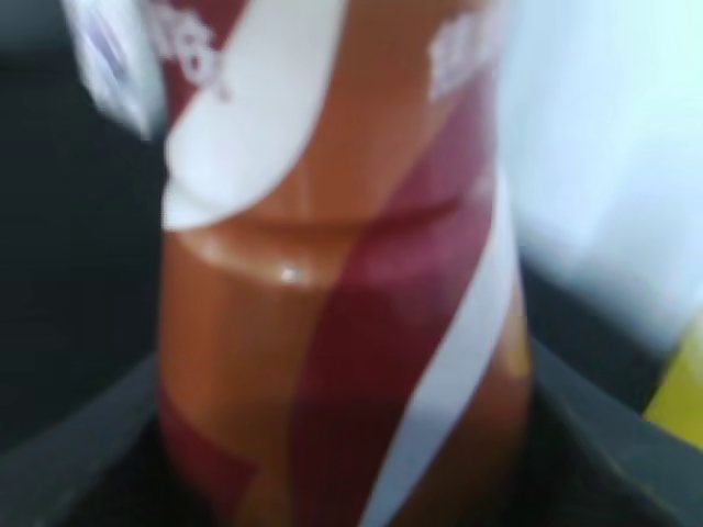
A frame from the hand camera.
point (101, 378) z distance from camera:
25.4cm
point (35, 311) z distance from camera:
27.8cm
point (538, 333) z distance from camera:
30.5cm
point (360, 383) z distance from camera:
6.6cm
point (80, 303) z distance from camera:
28.4cm
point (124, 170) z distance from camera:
36.5cm
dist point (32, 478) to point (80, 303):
24.4cm
